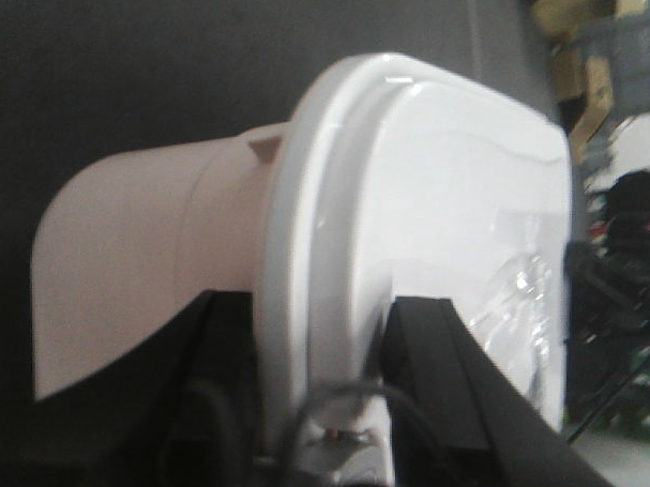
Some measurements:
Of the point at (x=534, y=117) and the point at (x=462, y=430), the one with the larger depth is the point at (x=534, y=117).
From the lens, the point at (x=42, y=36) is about 24.7 centimetres away.
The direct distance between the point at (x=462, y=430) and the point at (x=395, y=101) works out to 7.6 centimetres.
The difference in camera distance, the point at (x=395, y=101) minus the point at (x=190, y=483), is 4.7 centimetres.
